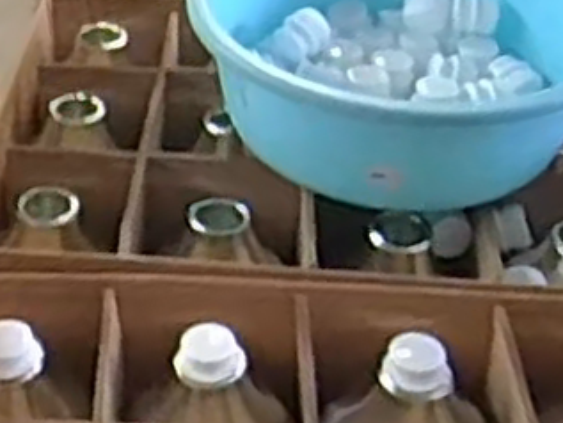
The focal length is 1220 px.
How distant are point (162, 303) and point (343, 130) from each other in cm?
19.7

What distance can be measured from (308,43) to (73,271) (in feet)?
1.052

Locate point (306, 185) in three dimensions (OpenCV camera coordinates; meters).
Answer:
(0.021, -0.022, 1.042)

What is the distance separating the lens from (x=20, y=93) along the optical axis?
121.2 centimetres

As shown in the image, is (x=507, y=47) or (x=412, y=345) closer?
(x=412, y=345)

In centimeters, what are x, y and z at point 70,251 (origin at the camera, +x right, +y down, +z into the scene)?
(-17.5, 3.4, 101.0)

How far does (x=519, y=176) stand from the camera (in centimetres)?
107.7

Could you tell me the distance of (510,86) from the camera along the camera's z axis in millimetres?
1146

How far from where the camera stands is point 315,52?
112.9cm

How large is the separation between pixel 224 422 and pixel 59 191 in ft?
0.860

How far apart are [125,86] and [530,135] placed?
1.321ft

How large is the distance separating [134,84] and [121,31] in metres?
0.088

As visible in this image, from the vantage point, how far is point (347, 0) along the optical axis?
1203 millimetres

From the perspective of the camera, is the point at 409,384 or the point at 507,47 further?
the point at 507,47

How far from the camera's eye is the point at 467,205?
3.503ft

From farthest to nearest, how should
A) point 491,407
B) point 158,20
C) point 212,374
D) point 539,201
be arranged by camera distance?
point 158,20 → point 539,201 → point 491,407 → point 212,374

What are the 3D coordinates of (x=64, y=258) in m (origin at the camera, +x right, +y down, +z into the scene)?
(-0.174, 0.038, 0.979)

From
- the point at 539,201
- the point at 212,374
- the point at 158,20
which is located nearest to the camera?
the point at 212,374

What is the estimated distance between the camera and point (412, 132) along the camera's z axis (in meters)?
0.977

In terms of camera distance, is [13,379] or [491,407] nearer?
[13,379]

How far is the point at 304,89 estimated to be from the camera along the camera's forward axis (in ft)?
3.160

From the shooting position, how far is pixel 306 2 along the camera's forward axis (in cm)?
118.7

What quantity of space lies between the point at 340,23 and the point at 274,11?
0.074 metres
